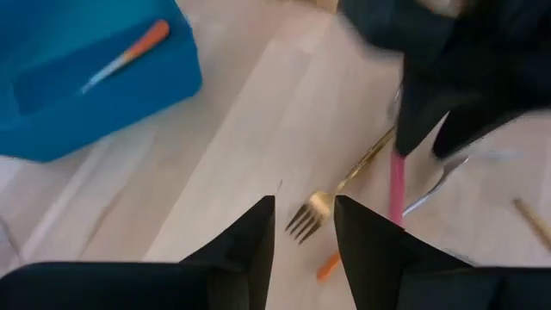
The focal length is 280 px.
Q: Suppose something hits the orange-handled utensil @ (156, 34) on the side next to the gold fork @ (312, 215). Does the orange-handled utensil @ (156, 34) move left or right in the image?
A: left
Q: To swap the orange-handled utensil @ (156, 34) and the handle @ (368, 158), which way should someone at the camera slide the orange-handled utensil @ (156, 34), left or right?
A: right
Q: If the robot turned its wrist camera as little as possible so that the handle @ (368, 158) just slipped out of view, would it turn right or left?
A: left
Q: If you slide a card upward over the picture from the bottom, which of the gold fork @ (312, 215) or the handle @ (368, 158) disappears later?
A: the handle
